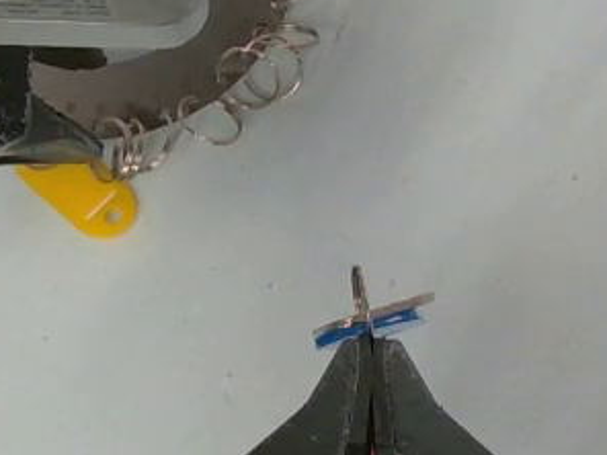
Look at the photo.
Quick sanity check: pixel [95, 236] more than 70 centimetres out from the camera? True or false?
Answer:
false
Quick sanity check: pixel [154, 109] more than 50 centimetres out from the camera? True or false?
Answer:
false
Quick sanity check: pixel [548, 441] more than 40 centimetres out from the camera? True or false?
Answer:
false
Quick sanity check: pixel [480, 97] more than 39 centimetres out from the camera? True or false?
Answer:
false
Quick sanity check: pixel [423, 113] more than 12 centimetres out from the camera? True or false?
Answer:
true
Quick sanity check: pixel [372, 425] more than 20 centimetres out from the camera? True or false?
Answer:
false
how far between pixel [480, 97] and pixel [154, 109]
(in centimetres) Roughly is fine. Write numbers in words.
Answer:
eleven centimetres
